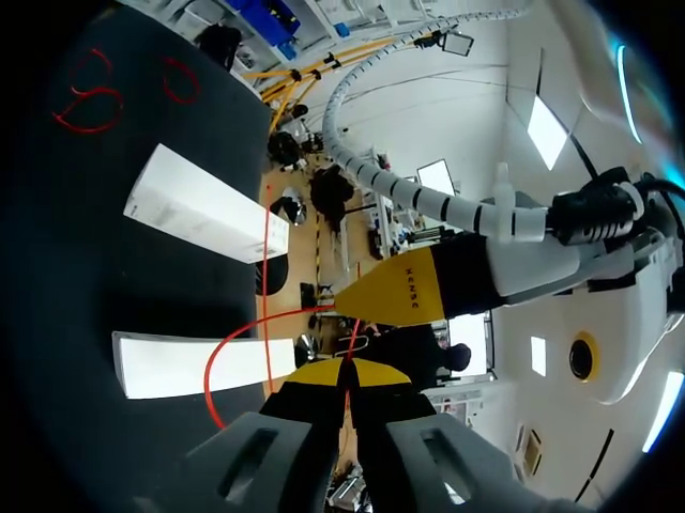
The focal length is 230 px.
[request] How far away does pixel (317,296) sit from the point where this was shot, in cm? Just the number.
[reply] 207.1
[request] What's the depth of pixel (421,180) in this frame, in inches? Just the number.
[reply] 91.8
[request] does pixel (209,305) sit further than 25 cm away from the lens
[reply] Yes.
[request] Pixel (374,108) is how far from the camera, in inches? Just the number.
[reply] 86.1
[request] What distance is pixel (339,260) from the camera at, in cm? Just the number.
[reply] 266.4
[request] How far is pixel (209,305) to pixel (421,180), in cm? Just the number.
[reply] 247.1
